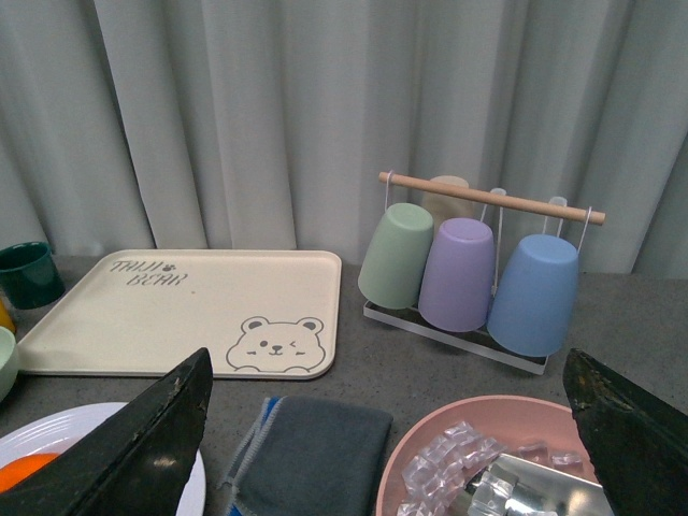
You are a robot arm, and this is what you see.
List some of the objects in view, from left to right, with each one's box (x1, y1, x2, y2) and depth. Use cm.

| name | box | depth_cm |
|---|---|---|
| white plate | [0, 402, 205, 516] | 39.7 |
| dark green cup | [0, 242, 64, 310] | 57.6 |
| light green cup | [0, 327, 19, 401] | 44.5 |
| orange object | [0, 299, 16, 333] | 54.0 |
| beige bear tray | [19, 250, 341, 379] | 57.7 |
| dark gray cloth | [226, 397, 392, 516] | 37.1 |
| light green cup | [358, 203, 434, 310] | 47.9 |
| cup drying rack | [363, 171, 605, 375] | 50.1 |
| pink bowl | [375, 396, 598, 516] | 32.8 |
| purple cup | [418, 218, 496, 332] | 44.2 |
| blue cup | [487, 234, 578, 357] | 40.4 |

